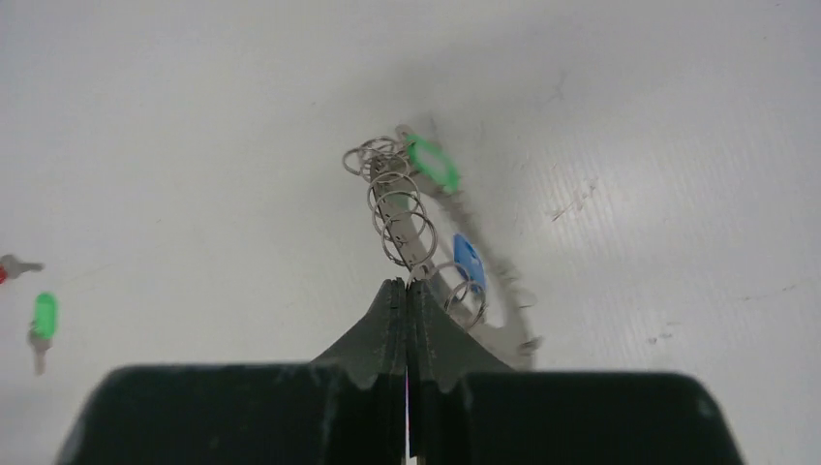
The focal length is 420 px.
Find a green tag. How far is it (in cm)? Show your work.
Position in the image: (433, 163)
Endpoints: (405, 139), (460, 183)
Size in the image = sqrt((460 - 405)^2 + (183 - 139)^2) = 70 px
Real size: about 5.2 cm
Depth = focal length * real size / size in the image = 420 * 5.2 / 70 = 31.2 cm
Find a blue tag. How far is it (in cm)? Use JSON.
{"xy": [469, 263], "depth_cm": 31.6}
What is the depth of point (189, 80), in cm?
34.6
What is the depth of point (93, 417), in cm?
3.1
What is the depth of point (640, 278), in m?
0.294
